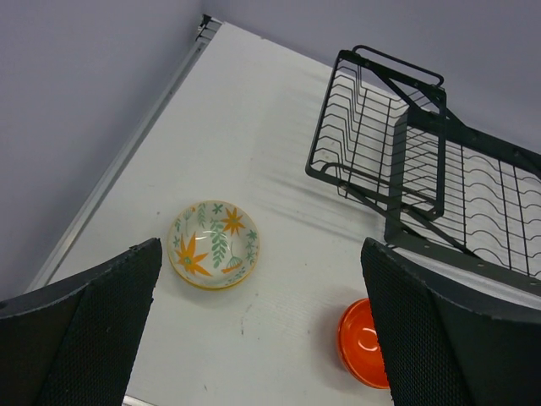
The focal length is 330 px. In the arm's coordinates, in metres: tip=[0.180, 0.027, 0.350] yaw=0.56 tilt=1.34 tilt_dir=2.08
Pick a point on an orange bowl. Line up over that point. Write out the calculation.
Orange bowl: pixel (359, 353)
Spot straight below the gripper: (213, 341)
Error right in the image ≈ 0.195 m
Error up in the image ≈ -0.014 m
Image right, in the arm's axes = (cos(yaw), sin(yaw)) = (cos(0.56), sin(0.56)) = (0.847, 0.531)
Image up, in the arm's axes = (-sin(yaw), cos(yaw)) = (-0.531, 0.847)
Move = error right × image right + error up × image up = 0.195 × (0.847, 0.531) + (-0.014) × (-0.531, 0.847) = (0.173, 0.092) m
Target = tip + move = (0.180, 0.027) + (0.173, 0.092) = (0.353, 0.119) m
Length of the move = √(0.173² + 0.092²) = 0.196 m
Lined up to begin with (within 0.02 m)? 0.196 ≥ 0.02, so no
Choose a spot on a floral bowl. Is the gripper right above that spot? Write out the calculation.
Floral bowl: pixel (213, 238)
Spot straight below the gripper: (213, 341)
Error right in the image ≈ -0.012 m
Error up in the image ≈ 0.136 m
Image right, in the arm's axes = (cos(yaw), sin(yaw)) = (cos(0.56), sin(0.56)) = (0.847, 0.531)
Image up, in the arm's axes = (-sin(yaw), cos(yaw)) = (-0.531, 0.847)
Move = error right × image right + error up × image up = -0.012 × (0.847, 0.531) + 0.136 × (-0.531, 0.847) = (-0.082, 0.109) m
Target = tip + move = (0.180, 0.027) + (-0.082, 0.109) = (0.098, 0.136) m
Length of the move = √((-0.082)² + 0.109²) = 0.136 m
Lined up (within 0.02 m)? 0.136 ≥ 0.02, so no
